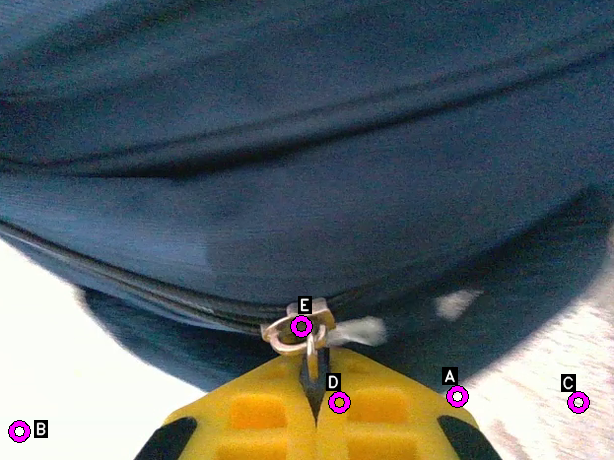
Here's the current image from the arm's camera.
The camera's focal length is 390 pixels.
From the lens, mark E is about 93 mm away.
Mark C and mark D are 114 mm apart.
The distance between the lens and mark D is 69 mm.
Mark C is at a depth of 133 mm.
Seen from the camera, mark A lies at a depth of 145 mm.
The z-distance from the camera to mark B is 221 mm.
